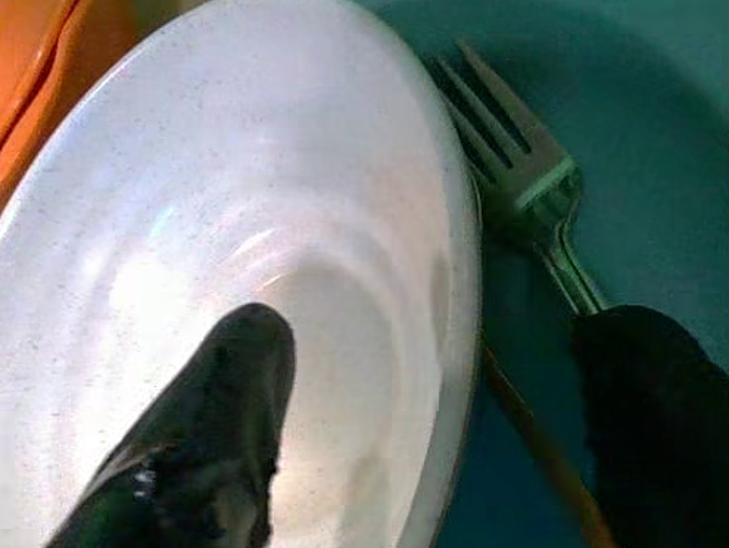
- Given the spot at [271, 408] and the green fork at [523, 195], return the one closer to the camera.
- The spot at [271, 408] sits closer.
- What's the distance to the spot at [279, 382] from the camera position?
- That's 0.090 m.
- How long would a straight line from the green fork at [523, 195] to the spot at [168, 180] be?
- Somewhere around 0.101 m.
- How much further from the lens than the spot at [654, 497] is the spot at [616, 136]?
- Something like 0.047 m.
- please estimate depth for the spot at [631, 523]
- Approximately 0.075 m.
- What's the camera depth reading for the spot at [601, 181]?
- Estimated at 0.116 m.
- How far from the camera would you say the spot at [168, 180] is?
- Somewhere near 0.171 m.
